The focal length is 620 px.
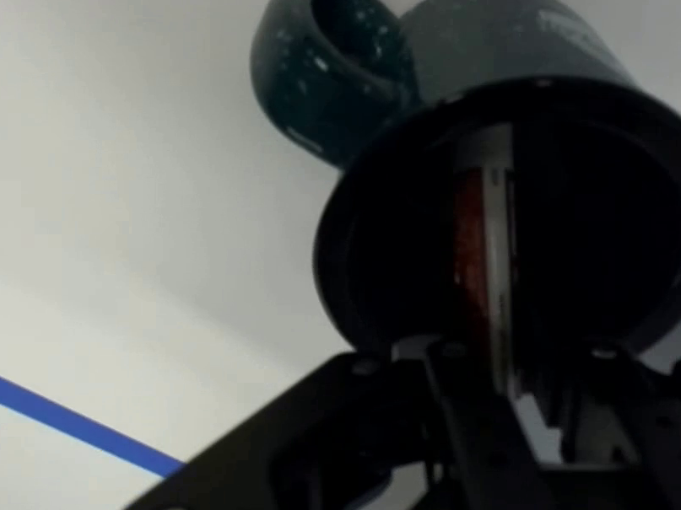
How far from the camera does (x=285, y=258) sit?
0.284 m

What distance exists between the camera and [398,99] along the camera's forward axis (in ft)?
0.473

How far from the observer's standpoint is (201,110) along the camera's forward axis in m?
0.239

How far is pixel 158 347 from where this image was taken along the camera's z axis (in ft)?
1.076

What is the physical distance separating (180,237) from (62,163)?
5.5cm

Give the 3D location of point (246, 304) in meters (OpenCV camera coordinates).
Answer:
(-0.045, 0.024, 0.305)

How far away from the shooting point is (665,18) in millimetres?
208

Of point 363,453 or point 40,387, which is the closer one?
point 363,453

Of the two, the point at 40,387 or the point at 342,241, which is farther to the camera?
the point at 40,387

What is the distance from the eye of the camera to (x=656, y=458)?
0.283 feet

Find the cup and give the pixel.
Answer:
(506, 43)

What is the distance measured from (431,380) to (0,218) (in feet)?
0.761

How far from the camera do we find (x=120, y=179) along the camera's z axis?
262mm

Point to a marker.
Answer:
[496, 238]

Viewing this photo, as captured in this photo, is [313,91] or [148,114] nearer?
[313,91]

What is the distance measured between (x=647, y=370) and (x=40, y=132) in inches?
9.09

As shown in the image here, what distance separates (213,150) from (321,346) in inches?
4.81

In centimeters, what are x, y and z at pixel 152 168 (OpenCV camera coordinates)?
(-7.6, -3.5, 25.7)

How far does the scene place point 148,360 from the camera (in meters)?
0.335
